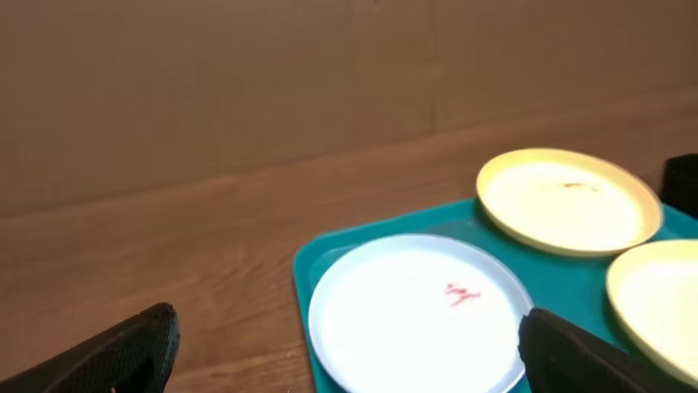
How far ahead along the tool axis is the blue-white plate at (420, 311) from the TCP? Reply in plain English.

Along the gripper's pointing direction, the blue-white plate at (420, 311) lies ahead of the fingertips by 0.171 m.

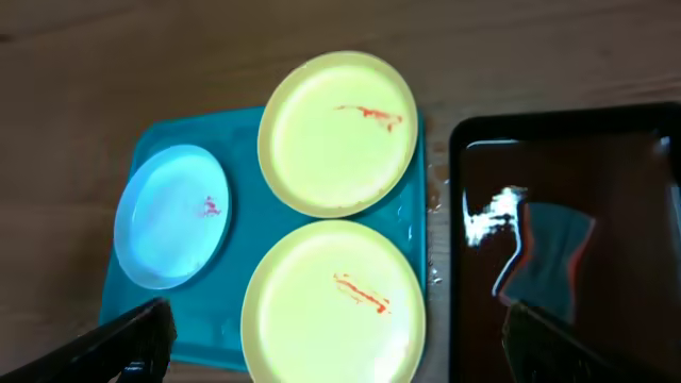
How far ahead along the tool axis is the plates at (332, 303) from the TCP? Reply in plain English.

Along the gripper's pointing direction, the plates at (332, 303) lies ahead of the fingertips by 0.193 m.

